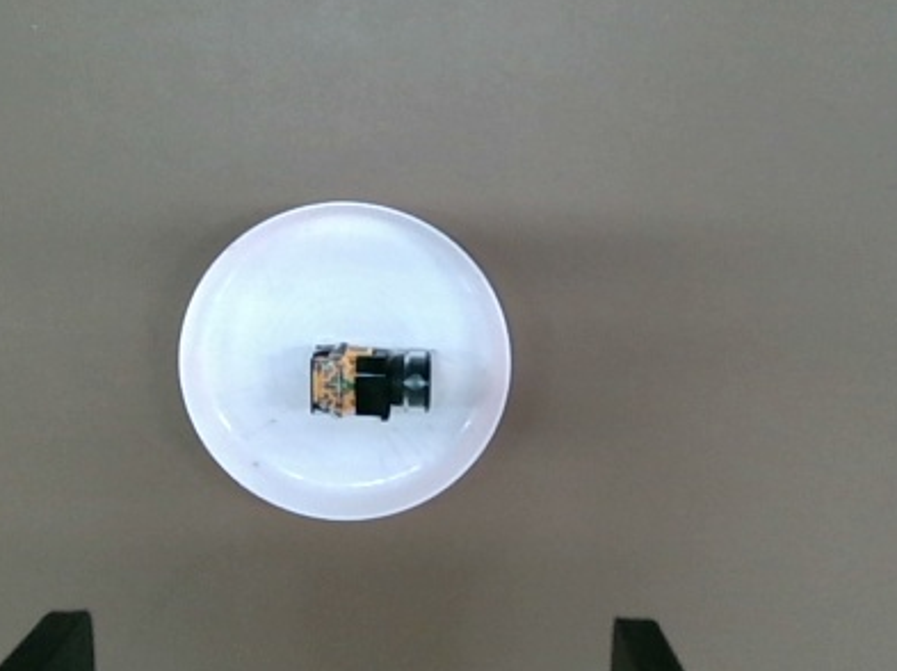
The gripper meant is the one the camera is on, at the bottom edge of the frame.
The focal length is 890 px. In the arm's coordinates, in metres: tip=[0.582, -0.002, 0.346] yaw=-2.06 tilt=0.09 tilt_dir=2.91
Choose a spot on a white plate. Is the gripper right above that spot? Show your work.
White plate: pixel (325, 275)
Where the gripper would land: (379, 301)
Gap right in the picture ≈ -0.030 m
Gap up in the picture ≈ 0.016 m
Picture right, in the arm's axes = (cos(yaw), sin(yaw)) = (cos(-2.06), sin(-2.06)) = (-0.470, -0.883)
Picture up, in the arm's axes = (-sin(yaw), cos(yaw)) = (0.883, -0.470)
Move = gap right · picture right + gap up · picture up = -0.030 · (-0.470, -0.883) + 0.016 · (0.883, -0.470) = (0.028, 0.019) m
Target = tip + move = (0.582, -0.002) + (0.028, 0.019) = (0.610, 0.017) m
Length of the move = √(0.028² + 0.019²) = 0.034 m
Lined up (within 0.02 m)? 0.034 ≥ 0.02, so no
